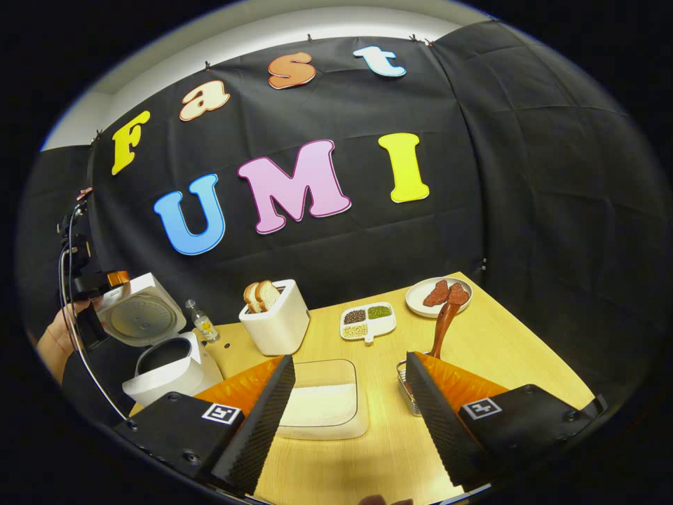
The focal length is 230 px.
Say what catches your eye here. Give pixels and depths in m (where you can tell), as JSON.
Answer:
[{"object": "wooden spoon", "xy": [445, 319], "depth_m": 0.306}, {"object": "white toaster", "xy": [279, 322], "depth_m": 0.528}, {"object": "white rice cooker", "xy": [167, 368]}, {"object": "wire chopstick holder", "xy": [406, 393]}, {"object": "small bottle", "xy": [202, 324], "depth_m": 0.663}]

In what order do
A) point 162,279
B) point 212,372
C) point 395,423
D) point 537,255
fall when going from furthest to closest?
point 162,279 → point 537,255 → point 212,372 → point 395,423

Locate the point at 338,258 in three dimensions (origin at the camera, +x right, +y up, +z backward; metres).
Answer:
(0.006, -0.025, -0.829)

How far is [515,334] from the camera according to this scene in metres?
0.35

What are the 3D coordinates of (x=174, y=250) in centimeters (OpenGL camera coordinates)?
(-67.4, 1.7, -76.1)

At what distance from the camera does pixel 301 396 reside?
14.66 inches

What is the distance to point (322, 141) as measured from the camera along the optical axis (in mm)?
705

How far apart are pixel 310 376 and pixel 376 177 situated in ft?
2.34

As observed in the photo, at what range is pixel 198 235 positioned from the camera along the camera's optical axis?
76.6 centimetres

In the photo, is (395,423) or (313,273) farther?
(313,273)

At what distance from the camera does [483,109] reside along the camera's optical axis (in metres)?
0.59

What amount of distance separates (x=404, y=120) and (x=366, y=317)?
0.81m

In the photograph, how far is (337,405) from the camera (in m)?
0.34

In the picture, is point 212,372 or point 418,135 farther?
point 418,135

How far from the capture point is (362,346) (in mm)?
519

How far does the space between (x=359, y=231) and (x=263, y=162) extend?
45.1 cm

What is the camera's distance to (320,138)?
2.304ft

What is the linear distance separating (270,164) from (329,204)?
272 millimetres
